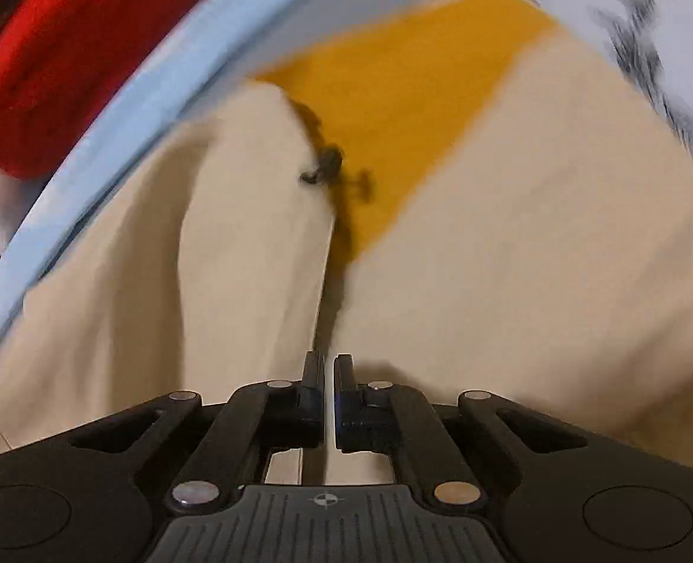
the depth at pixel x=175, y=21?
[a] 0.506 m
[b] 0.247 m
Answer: a
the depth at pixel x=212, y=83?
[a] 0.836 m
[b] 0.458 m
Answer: b
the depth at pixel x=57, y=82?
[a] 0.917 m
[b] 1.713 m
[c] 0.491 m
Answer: c
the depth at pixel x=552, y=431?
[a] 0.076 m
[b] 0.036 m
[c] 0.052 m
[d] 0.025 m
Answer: a
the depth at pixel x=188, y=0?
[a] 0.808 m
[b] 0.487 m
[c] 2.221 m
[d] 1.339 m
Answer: b
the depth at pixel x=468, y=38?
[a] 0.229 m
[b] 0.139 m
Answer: a
